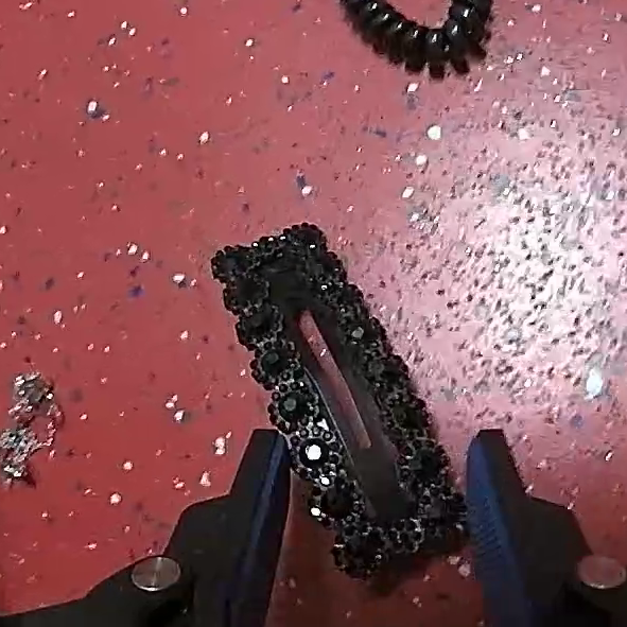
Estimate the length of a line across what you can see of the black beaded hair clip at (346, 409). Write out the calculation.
Physical size ~ 7.8 cm
Opposite edges: (273, 235), (409, 557)
Size in pixels = sqrt((409 - 273)**2 + (557 - 235)**2) = 350 px
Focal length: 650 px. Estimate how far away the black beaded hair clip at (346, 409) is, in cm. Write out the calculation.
Distance = focal length * physical size / size in pixels = 650 * 7.8 / 350 = 14.5 cm
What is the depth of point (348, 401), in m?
0.139
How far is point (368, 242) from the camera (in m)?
0.154
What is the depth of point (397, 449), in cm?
13.5
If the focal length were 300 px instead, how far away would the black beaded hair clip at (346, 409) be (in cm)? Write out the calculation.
Distance = focal length * physical size / size in pixels = 300 * 7.8 / 350 = 6.7 cm
